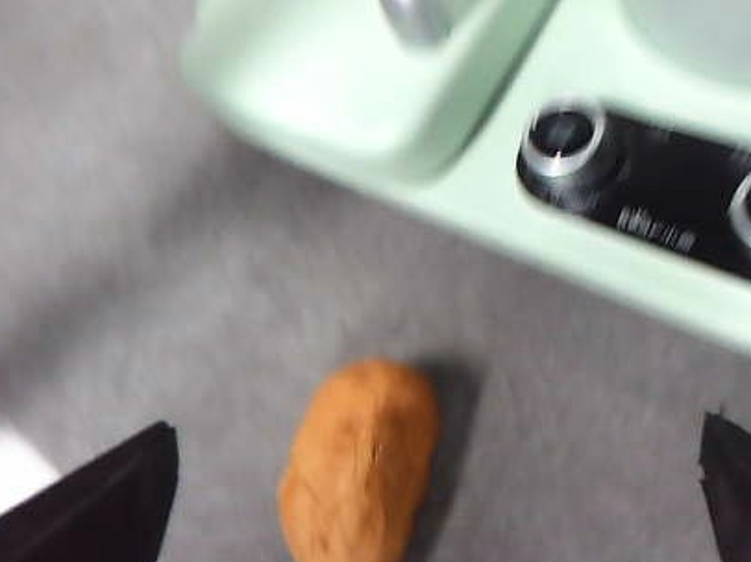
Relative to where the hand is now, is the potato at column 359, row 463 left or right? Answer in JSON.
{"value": "left"}
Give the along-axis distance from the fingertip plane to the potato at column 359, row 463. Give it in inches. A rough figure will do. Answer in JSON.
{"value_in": 7}
